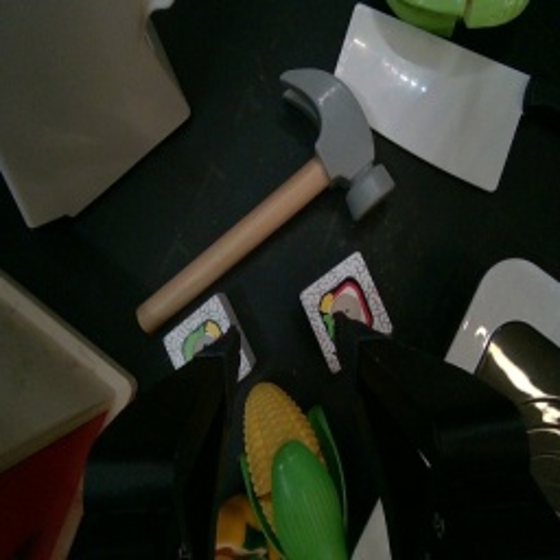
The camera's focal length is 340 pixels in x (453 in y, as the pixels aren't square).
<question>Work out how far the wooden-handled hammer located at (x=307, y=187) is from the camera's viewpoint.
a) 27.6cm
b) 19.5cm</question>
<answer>b</answer>
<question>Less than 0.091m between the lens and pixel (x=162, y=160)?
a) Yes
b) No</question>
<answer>b</answer>
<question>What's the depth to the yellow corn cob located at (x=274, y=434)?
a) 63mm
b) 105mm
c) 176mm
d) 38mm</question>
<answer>c</answer>
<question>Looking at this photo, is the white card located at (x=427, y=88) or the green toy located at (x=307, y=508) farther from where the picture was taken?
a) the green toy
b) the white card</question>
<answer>b</answer>
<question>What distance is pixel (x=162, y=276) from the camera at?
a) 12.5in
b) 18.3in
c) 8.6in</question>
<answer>c</answer>
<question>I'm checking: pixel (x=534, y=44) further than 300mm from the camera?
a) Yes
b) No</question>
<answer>b</answer>
